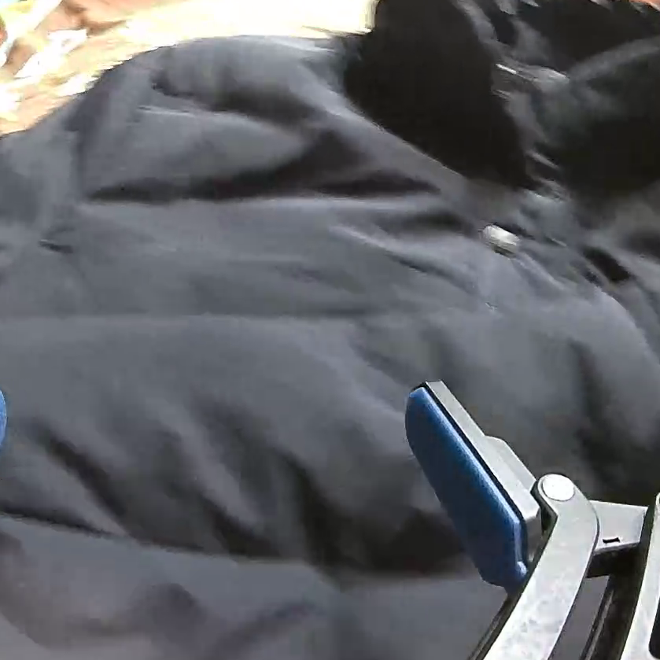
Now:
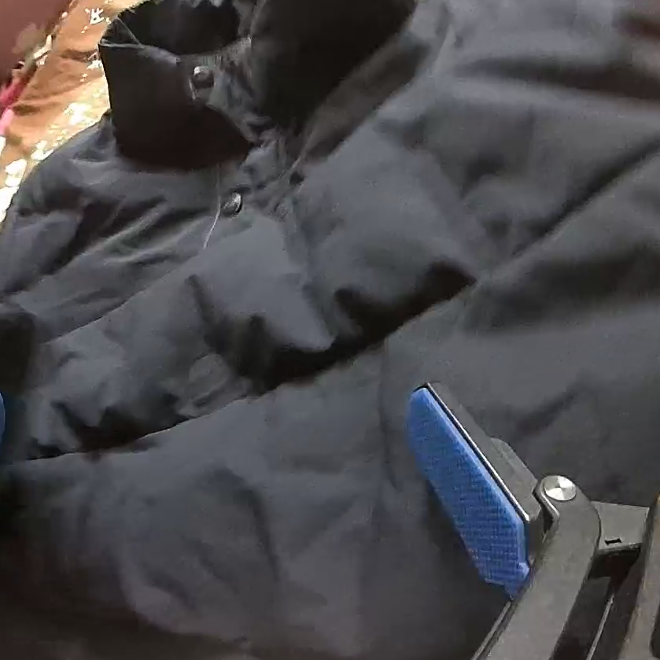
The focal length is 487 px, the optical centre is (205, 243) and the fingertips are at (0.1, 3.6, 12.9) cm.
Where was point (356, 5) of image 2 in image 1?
out of view
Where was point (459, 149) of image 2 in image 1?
out of view
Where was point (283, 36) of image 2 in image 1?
[626, 105]
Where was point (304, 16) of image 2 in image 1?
[649, 101]
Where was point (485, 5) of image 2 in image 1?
out of view
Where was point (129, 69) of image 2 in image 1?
[442, 15]
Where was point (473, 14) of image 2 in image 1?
out of view
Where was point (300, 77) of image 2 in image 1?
[605, 152]
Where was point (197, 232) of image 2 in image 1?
[472, 256]
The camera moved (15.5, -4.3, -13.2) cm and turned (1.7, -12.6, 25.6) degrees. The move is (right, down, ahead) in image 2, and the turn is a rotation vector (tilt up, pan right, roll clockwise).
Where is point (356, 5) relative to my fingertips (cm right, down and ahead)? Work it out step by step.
Same point in image 1: out of view, so can't triangulate
Depth by eye ≈ 23.5 cm
Right of the camera ≈ 8.3 cm
Down from the camera ≈ -13.1 cm
From the fingertips = (right, down, depth) − fingertips = (8.3, -13.1, 23.5) − (0.1, 3.6, 12.9) = (8.2, -16.7, 10.6) cm
Would closing now pinch that exact spot? no
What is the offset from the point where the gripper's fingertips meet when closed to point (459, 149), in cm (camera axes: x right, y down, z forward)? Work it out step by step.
Same point in image 1: out of view, so can't triangulate
Depth by eye ≈ 17.1 cm
Right of the camera ≈ 10.0 cm
Down from the camera ≈ -3.7 cm
From the fingertips = (right, down, depth) − fingertips = (10.0, -3.7, 17.1) − (0.1, 3.6, 12.9) = (9.9, -7.3, 4.2) cm
Would closing now pinch that exact spot? no
